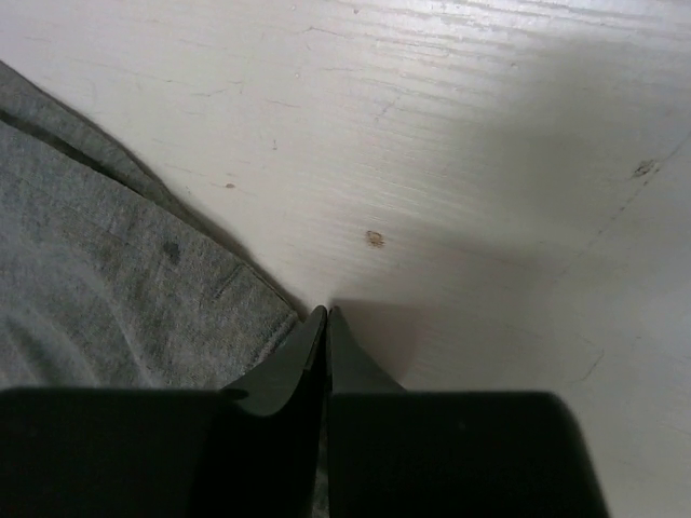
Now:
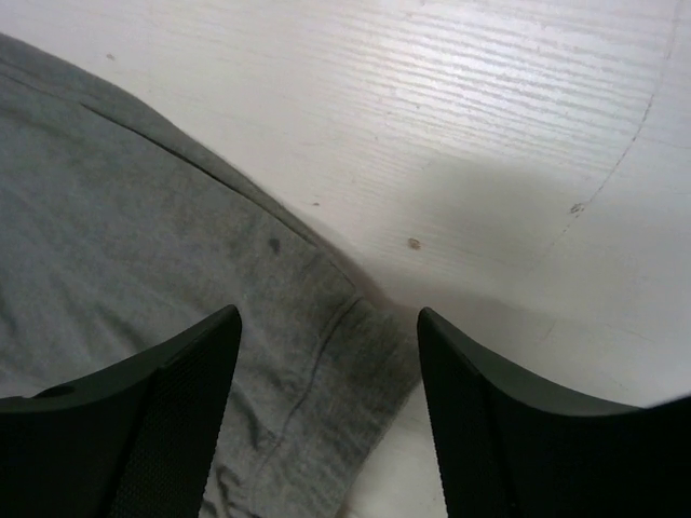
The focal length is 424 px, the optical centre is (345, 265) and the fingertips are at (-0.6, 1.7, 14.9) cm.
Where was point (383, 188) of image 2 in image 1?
[321, 153]
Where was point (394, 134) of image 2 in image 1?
[324, 64]
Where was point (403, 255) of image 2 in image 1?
[359, 256]
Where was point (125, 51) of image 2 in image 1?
out of view
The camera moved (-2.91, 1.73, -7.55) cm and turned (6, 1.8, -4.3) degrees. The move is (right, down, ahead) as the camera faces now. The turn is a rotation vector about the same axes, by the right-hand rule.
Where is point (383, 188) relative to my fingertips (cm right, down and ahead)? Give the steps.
In image 1: (321, 153)
Lens distortion: small
With the camera's turn undone = (321, 153) rotated by (-6, -1.8, 4.3) degrees = (315, 197)
Disparity in x = 315 - 383 = -68 px
Pixels from centre = 315 - 345 = -30 px
Depth = (focal length * move right - pixels from centre * move ahead) / disparity = (424 * (-2.91) - (-30) * (-7.55)) / (-68) = (-1233.84 - 226.5) / (-68) = -1460.34 / (-68) = 21.5 cm
Right of the camera = (x - centre x) * depth / focal length = (383 - 345) * 21.5 / 424 = 1.9 cm
Down from the camera = (y - centre y) * depth / focal length = (188 - 265) * 21.5 / 424 = -3.9 cm
Offset = (right, down, depth) - fingertips = (1.9, -3.9, 21.5) - (-0.6, 1.7, 14.9) = (2.5, -5.6, 6.6) cm
Would closing now pinch that exact spot? no
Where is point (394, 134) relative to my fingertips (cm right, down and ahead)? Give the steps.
In image 1: (324, 64)
Lens distortion: small
With the camera's turn undone = (324, 64) rotated by (-6, -1.8, 4.3) degrees = (325, 114)
Disparity in x = 325 - 394 = -69 px
Pixels from centre = 325 - 345 = -20 px
Depth = (focal length * move right - pixels from centre * move ahead) / disparity = (424 * (-2.91) - (-20) * (-7.55)) / (-69) = (-1233.84 - 151) / (-69) = -1384.84 / (-69) = 20.1 cm
Right of the camera = (x - centre x) * depth / focal length = (394 - 345) * 20.1 / 424 = 2.3 cm
Down from the camera = (y - centre y) * depth / focal length = (134 - 265) * 20.1 / 424 = -6.2 cm
Offset = (right, down, depth) - fingertips = (2.3, -6.2, 20.1) - (-0.6, 1.7, 14.9) = (2.9, -7.9, 5.2) cm
Would closing now pinch that exact spot? no
